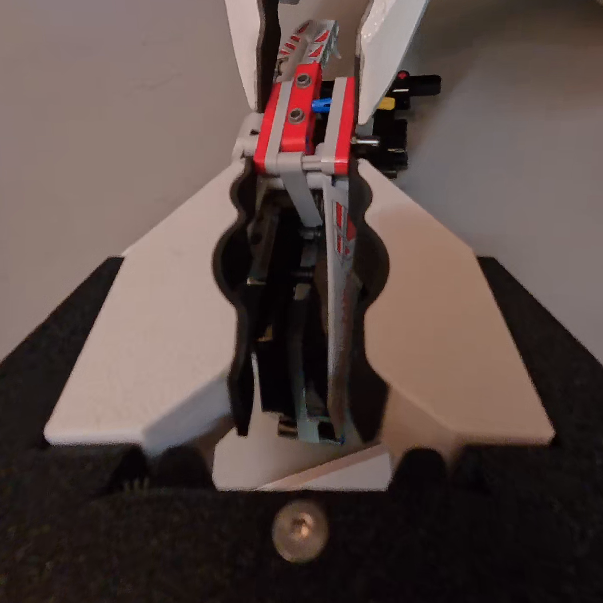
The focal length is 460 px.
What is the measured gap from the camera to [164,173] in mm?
257

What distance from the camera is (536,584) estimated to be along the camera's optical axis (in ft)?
0.172

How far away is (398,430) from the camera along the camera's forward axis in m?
0.076

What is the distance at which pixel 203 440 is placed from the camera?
2.99 inches

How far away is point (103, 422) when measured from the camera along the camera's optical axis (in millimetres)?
69

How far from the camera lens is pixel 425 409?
2.77 inches

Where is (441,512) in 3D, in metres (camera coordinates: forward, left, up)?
(0.057, -0.016, -0.023)

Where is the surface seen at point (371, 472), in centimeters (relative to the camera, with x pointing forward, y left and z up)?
(19.6, -2.7, -6.3)

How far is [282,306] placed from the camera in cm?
15.3

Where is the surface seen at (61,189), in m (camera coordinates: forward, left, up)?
(0.263, 0.141, 0.068)

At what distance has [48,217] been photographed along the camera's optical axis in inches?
10.15

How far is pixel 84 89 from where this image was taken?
0.940 ft
